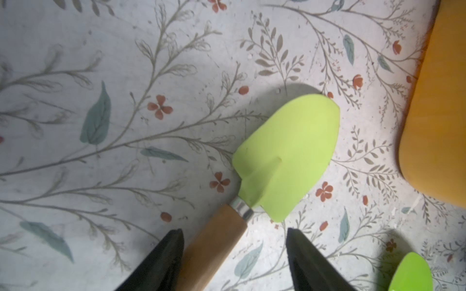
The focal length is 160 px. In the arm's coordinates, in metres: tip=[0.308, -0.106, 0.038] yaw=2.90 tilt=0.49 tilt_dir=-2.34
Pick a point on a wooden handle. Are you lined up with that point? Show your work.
Wooden handle: at (213, 246)
Where the gripper would land: (230, 233)
Error right in the image ≈ -0.010 m
Error up in the image ≈ -0.006 m
Image right, in the arm's axes = (cos(yaw), sin(yaw)) = (cos(2.90), sin(2.90)) = (-0.971, 0.239)
Image up, in the arm's axes = (-sin(yaw), cos(yaw)) = (-0.239, -0.971)
Move = error right × image right + error up × image up = -0.010 × (-0.971, 0.239) + (-0.006) × (-0.239, -0.971) = (0.011, 0.003) m
New position = tip + move = (0.308, -0.106) + (0.011, 0.003) = (0.319, -0.103) m
Distance to move = √(0.011² + 0.003²) = 0.011 m
Lined up (within 0.02 m)? 0.011 < 0.02, so yes
